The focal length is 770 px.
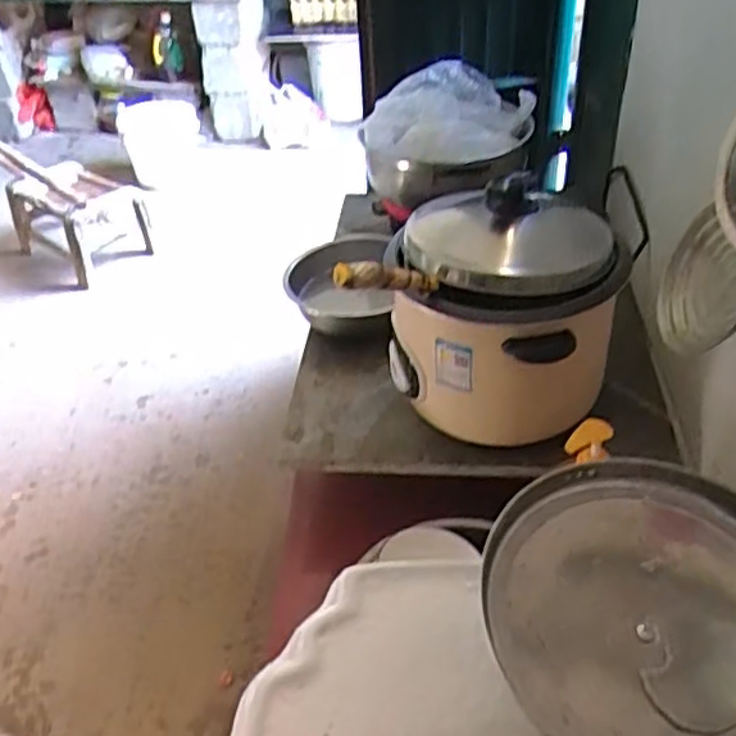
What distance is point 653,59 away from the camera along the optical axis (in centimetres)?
122.9

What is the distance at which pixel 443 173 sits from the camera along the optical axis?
1232 mm

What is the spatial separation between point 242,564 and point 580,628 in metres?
1.105

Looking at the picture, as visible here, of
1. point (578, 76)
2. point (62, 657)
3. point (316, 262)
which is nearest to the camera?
point (316, 262)

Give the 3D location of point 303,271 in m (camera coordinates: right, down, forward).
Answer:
(-0.103, -0.154, 1.215)

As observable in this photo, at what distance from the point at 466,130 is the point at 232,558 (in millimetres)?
912

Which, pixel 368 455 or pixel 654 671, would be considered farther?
pixel 368 455

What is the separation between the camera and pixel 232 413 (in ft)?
6.210

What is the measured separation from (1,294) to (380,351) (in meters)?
1.768

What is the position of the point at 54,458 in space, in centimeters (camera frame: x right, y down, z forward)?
(-72.4, 20.9, 176.9)

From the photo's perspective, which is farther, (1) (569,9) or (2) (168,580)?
(1) (569,9)

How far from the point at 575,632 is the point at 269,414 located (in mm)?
1449

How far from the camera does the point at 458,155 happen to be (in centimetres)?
122.1

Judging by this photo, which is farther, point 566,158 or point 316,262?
point 566,158

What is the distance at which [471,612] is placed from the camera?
53.6 cm

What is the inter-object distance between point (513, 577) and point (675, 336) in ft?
1.351

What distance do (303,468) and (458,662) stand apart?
0.514 m

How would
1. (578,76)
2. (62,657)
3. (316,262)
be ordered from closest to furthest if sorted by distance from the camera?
(316,262) → (62,657) → (578,76)

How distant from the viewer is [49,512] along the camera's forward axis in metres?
1.680

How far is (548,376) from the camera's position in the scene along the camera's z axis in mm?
872

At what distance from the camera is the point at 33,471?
173.8cm

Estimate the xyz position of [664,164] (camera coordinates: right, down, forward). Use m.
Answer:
(0.463, -0.317, 1.195)

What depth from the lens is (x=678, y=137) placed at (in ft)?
3.810
